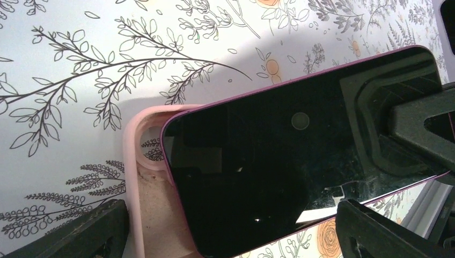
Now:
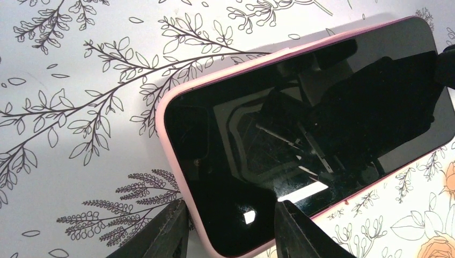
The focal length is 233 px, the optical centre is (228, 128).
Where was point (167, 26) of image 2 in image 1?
[124, 25]
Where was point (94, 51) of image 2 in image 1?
[44, 39]
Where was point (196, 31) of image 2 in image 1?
[150, 35]
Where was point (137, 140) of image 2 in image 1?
[91, 132]
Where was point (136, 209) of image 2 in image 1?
[88, 201]
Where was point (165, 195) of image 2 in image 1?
[119, 186]
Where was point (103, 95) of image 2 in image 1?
[54, 85]
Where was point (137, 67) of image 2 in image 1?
[93, 61]
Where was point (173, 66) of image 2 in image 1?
[129, 63]
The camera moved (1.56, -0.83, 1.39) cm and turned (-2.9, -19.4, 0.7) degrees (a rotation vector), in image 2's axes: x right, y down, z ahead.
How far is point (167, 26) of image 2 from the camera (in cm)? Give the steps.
In image 1: (124, 25)
Lens distortion: small
With the camera's turn undone = (124, 25) rotated by (2.9, 19.4, -0.7) degrees = (207, 21)
Parallax in x = 207 − 167 = 40 px
Pixels from centre = 207 − 228 = -21 px
Depth = (focal length × move right − pixels from centre × move ahead) ÷ parallax = (233 × 1.56 − (-21) × 1.39) ÷ 40 = (363.48 − (-29.19)) ÷ 40 = 392.67 ÷ 40 = 9.8 cm
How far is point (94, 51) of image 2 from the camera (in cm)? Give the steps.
In image 1: (44, 39)
Lens distortion: small
With the camera's turn undone = (44, 39) rotated by (2.9, 19.4, -0.7) degrees = (145, 43)
Parallax in x = 145 − 94 = 51 px
Pixels from centre = 145 − 228 = -83 px
Depth = (focal length × move right − pixels from centre × move ahead) ÷ parallax = (233 × 1.56 − (-83) × 1.39) ÷ 51 = (363.48 − (-115.37)) ÷ 51 = 478.85 ÷ 51 = 9.4 cm
